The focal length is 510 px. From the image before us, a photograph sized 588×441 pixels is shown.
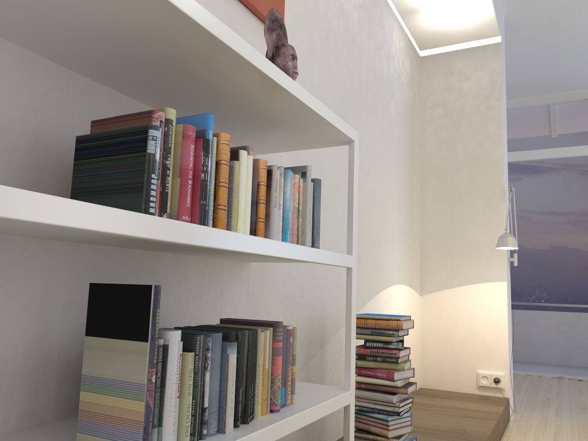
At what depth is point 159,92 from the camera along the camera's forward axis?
1.46 meters

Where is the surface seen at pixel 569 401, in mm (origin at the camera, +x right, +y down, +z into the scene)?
(2620, 1718, 4845)

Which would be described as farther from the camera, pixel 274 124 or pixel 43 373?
pixel 274 124

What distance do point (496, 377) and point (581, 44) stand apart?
3575mm

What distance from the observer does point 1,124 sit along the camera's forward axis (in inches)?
45.5

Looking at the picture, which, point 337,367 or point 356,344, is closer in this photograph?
point 337,367

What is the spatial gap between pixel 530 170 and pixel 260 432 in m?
12.1

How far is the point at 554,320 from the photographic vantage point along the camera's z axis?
7250mm

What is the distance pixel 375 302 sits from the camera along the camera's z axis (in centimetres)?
341

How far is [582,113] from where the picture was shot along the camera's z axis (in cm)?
701

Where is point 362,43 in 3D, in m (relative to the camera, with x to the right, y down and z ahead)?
(0.45, -1.17, 3.35)

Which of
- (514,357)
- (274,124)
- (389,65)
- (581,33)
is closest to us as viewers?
(274,124)

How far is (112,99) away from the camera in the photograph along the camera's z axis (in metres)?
1.44

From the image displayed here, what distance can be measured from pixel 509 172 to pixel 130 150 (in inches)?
470

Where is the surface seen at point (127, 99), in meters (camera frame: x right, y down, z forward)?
(-0.49, -0.35, 1.50)

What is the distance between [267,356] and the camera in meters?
1.39

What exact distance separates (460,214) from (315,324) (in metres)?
2.36

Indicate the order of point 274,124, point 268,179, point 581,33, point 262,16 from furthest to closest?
point 581,33, point 262,16, point 274,124, point 268,179

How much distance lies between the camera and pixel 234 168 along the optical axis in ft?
4.23

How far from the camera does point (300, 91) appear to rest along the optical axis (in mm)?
1479

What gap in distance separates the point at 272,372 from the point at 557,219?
12.1m

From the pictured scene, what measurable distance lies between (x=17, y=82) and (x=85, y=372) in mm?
687

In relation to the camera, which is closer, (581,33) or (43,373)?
(43,373)
